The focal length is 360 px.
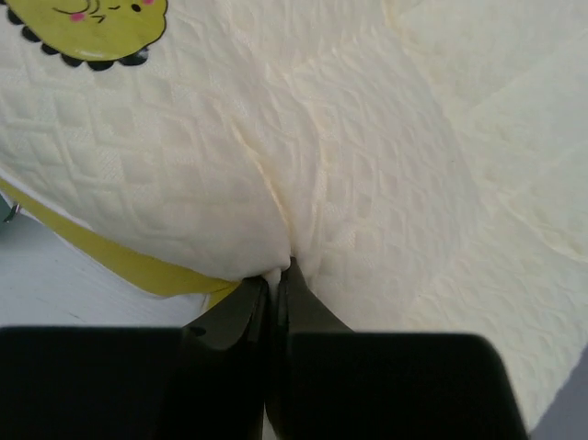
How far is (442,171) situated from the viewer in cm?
26.9

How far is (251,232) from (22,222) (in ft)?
0.68

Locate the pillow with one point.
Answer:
(367,137)

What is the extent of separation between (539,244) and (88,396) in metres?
0.36

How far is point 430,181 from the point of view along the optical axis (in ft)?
0.86

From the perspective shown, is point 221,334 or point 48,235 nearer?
point 221,334

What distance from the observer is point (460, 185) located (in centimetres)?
27.9

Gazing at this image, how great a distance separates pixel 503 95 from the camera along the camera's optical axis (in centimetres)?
28.9

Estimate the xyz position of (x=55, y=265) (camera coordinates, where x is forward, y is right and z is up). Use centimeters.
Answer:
(24.8, -16.6, -3.1)

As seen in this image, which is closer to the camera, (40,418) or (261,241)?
(40,418)

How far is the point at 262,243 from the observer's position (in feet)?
0.42

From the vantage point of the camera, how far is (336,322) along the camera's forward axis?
3.15 inches

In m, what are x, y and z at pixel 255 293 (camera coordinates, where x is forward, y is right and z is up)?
(0.101, -0.011, -0.021)

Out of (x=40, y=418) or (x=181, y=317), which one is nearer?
(x=40, y=418)

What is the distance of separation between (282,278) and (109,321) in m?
0.20

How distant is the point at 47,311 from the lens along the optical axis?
24.9 centimetres

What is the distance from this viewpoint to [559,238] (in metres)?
0.31

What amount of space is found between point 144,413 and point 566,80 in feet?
1.24
